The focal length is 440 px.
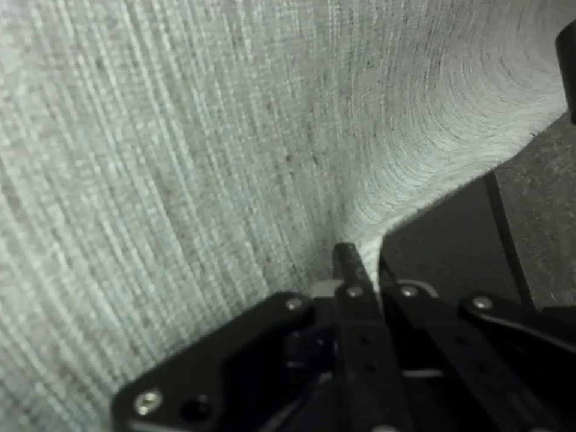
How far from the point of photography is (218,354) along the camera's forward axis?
9.9 centimetres

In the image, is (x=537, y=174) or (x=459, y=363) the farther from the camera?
(x=537, y=174)

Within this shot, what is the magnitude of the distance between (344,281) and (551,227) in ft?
4.846

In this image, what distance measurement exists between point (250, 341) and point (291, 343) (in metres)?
0.016

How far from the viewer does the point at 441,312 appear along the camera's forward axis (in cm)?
11.8

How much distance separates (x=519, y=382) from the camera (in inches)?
3.38

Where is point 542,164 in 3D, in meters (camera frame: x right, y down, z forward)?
(0.754, -0.153, 1.337)

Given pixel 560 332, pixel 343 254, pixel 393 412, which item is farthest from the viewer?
pixel 343 254

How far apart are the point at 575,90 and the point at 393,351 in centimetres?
12.5

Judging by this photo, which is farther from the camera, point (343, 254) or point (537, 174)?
point (537, 174)

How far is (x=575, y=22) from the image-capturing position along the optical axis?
0.521ft

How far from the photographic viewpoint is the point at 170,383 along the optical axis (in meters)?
0.090

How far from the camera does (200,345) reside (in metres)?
0.103

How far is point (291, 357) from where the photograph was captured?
0.393ft

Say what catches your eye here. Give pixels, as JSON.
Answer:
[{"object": "curtain", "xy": [128, 150]}]

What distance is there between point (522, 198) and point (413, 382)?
4.904ft

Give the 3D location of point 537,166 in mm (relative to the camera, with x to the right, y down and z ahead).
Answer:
(746, -148, 1345)

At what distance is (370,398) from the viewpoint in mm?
79
